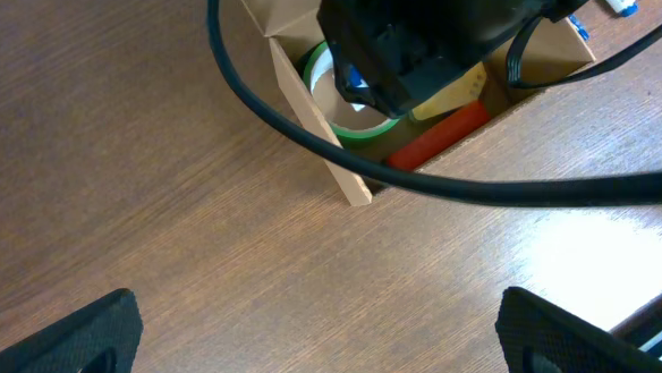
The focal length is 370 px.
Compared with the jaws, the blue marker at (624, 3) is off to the right.
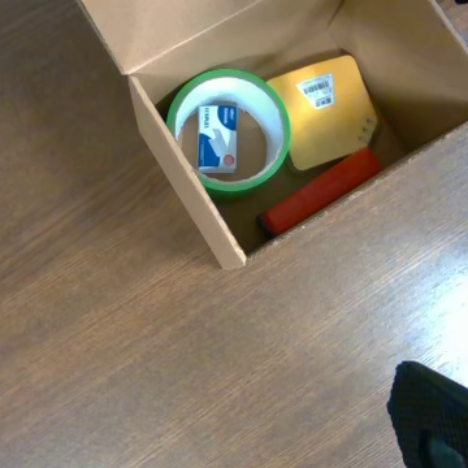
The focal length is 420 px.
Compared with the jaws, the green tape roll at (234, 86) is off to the right.
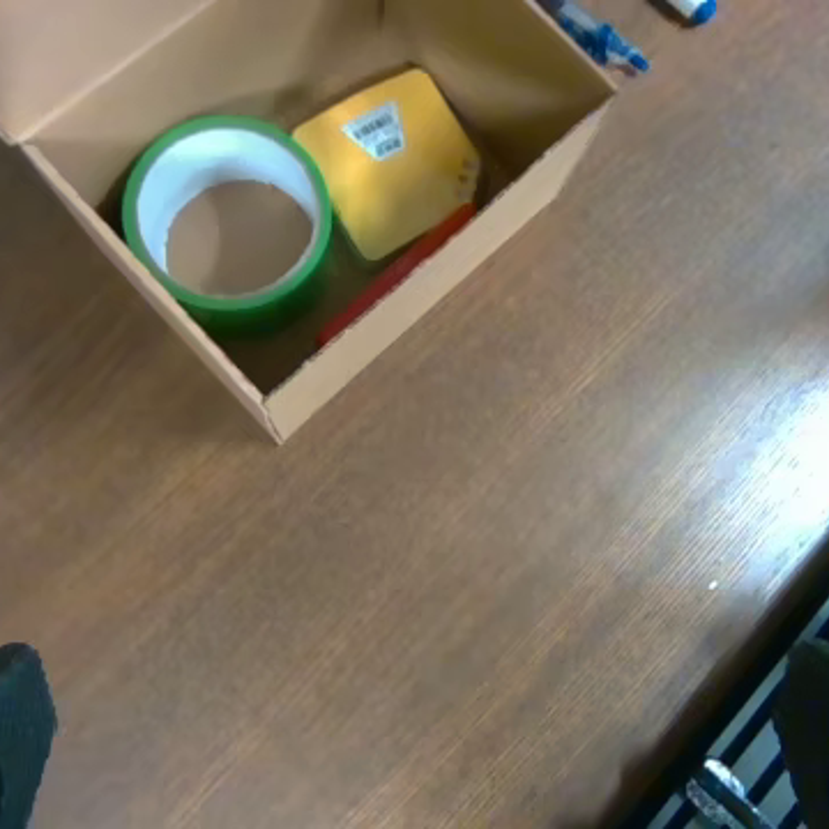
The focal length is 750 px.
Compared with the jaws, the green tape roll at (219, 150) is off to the left.
